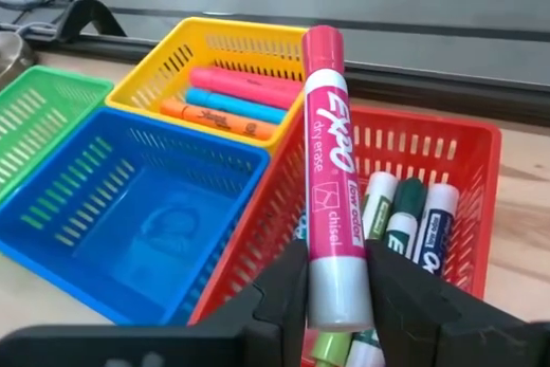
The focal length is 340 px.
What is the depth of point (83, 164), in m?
0.246
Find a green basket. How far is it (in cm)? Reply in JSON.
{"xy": [26, 126], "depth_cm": 30.8}
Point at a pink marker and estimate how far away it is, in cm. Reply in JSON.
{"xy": [327, 168], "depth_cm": 10.8}
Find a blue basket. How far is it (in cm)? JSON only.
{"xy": [132, 212], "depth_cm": 26.3}
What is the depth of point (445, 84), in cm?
25.4
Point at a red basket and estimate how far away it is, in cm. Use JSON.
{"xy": [460, 181], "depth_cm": 20.3}
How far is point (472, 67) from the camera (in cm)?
146.6
